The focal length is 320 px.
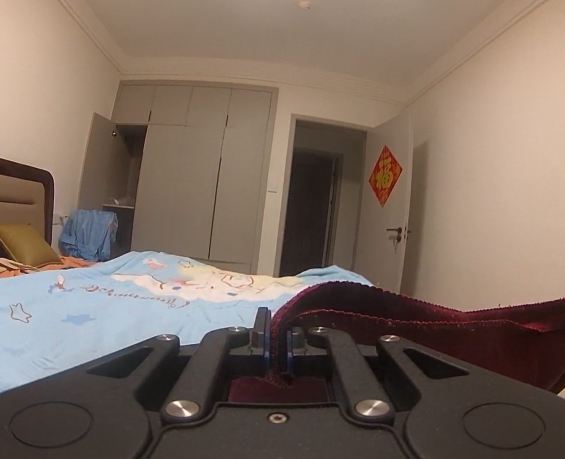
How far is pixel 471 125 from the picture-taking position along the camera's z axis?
6.757 ft

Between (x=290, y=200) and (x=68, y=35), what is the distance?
3638 mm

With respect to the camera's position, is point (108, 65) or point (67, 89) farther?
point (108, 65)

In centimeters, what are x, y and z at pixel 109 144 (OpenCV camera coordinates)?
(-184.2, -91.9, 303.0)

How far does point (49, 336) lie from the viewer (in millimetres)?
560

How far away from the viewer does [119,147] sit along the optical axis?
10.658 ft

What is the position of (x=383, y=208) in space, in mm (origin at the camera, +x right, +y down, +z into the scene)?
(899, -192, 2806)

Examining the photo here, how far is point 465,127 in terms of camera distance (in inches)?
84.65

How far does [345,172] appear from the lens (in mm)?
4439

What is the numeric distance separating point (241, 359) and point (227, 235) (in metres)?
3.042

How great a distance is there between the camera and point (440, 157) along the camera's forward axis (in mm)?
2510

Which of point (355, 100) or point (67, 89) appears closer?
point (67, 89)

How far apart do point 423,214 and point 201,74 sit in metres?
2.623

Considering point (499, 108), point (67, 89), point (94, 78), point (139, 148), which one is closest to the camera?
point (499, 108)

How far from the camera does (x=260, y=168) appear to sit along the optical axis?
3139 millimetres

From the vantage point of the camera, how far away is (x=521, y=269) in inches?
59.77

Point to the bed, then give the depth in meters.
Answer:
(71,315), 0.733 meters

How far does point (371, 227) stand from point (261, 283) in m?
1.683
